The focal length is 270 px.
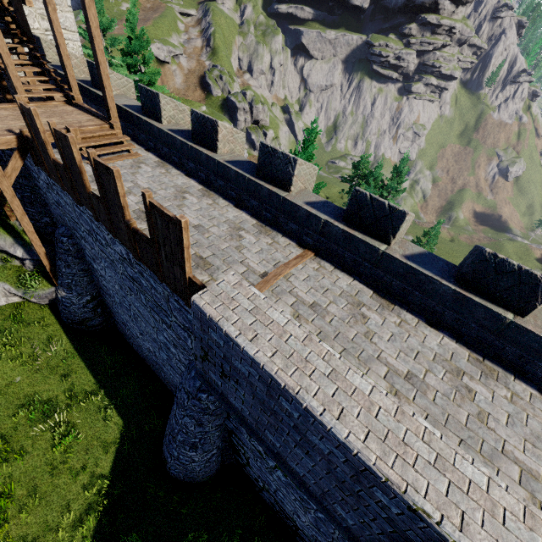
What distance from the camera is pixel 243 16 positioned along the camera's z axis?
67.4 metres

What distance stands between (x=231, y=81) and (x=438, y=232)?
4633 centimetres

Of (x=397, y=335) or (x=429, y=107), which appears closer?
(x=397, y=335)

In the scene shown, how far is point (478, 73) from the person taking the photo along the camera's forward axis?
251ft

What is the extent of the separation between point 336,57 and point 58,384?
88.5 meters

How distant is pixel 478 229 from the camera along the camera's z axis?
7162cm

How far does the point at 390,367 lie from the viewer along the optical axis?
17.3ft

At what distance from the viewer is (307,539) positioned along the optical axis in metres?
8.25

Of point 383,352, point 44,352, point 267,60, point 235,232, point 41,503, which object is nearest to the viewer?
point 383,352

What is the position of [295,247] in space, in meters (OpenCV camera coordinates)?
(0.67, -0.65, 7.51)

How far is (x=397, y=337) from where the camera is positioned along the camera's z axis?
19.0ft

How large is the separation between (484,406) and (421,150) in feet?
293

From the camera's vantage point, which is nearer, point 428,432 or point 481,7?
point 428,432

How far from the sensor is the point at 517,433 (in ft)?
15.4

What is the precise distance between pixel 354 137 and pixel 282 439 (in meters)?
84.1

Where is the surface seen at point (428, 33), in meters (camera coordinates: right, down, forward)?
(37.96, -57.09, 65.12)

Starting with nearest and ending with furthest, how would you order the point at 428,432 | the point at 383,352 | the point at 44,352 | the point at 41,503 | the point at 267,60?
the point at 428,432 < the point at 383,352 < the point at 41,503 < the point at 44,352 < the point at 267,60

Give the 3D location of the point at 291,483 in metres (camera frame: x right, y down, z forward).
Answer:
(0.52, 5.35, 6.83)

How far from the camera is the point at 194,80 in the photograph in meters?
52.8

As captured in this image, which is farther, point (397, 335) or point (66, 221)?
point (66, 221)

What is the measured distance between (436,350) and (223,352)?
14.6ft

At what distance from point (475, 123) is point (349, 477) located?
344 ft

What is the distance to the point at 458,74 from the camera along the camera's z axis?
238 ft
